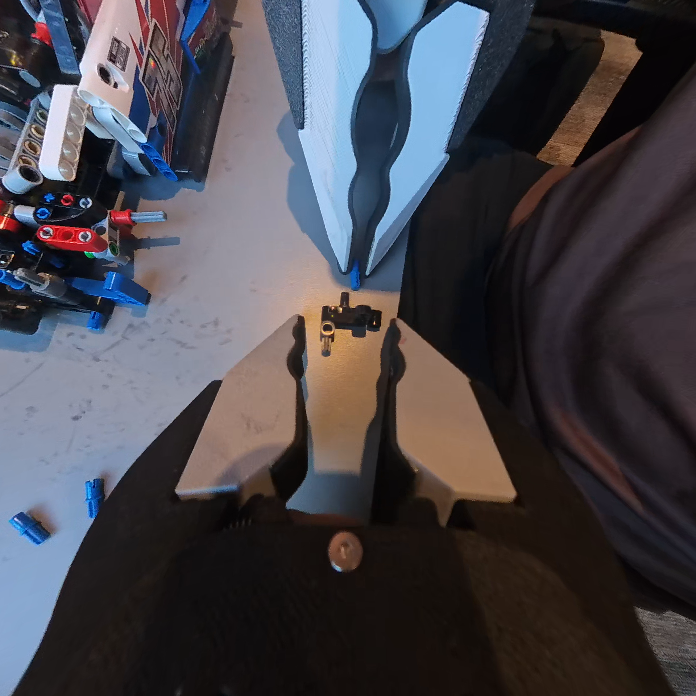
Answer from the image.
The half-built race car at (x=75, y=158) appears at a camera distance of 12.1 centimeters.
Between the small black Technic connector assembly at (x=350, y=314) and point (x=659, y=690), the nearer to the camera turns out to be point (x=659, y=690).
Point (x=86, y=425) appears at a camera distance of 13.8 centimeters.
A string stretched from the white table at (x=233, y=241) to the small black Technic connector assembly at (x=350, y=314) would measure 7.7 centimeters.
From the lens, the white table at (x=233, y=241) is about 16.1 centimeters away.
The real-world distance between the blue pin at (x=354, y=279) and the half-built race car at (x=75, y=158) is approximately 12.9 centimeters.
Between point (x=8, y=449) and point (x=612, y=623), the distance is 21.5 centimeters.
